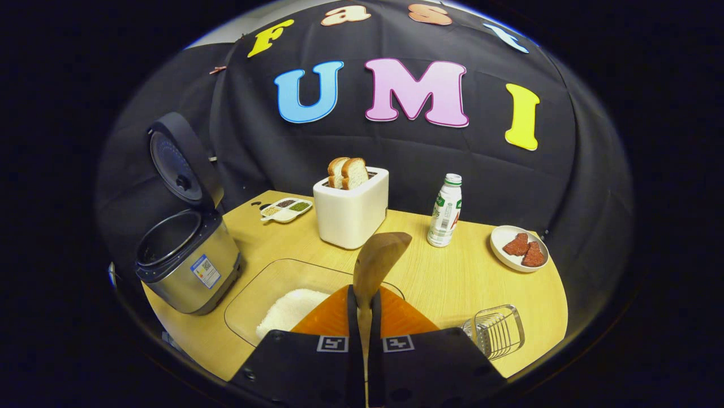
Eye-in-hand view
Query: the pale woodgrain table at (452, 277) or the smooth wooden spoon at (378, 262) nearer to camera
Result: The smooth wooden spoon is closer.
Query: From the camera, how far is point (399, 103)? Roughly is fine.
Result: 21 inches, roughly.
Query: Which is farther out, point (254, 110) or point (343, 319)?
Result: Point (254, 110) is more distant.
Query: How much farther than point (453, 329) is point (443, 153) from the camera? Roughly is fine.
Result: The gap is 20 inches.
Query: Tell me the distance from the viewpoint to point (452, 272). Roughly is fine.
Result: 14 inches or so.
